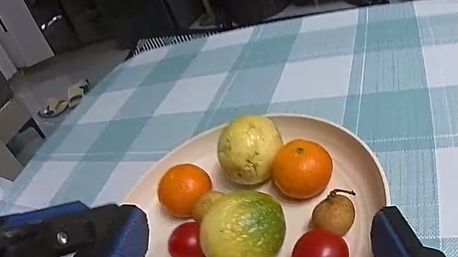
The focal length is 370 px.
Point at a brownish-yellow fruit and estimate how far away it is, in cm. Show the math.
Location: (334, 213)
Opposite edges: (315, 206), (354, 218)
Span in pixels = √((354 - 315)² + (218 - 206)²) = 41 px
True span ≈ 2.5 cm
Distance from the camera = focal length × true span / span in pixels = 370 × 2.5 / 41 = 22.6 cm
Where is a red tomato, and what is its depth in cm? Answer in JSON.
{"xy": [321, 254], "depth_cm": 19.4}
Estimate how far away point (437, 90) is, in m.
0.306
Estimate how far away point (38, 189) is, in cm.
40.7
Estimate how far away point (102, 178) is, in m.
0.378
